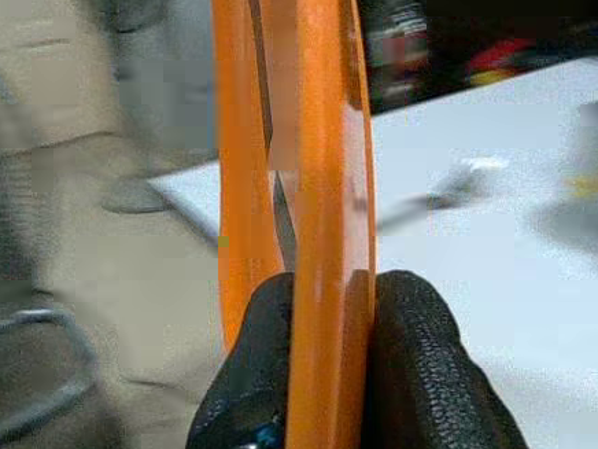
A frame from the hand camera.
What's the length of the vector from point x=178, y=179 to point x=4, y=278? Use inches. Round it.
Roughly 15in in a straight line.
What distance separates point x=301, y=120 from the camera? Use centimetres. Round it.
Roughly 6cm.
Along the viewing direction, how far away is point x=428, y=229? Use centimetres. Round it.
Estimated at 43cm.
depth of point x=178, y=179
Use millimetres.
565mm.
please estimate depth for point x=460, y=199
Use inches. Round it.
Maybe 18in.
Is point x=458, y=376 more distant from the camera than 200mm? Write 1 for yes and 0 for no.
0
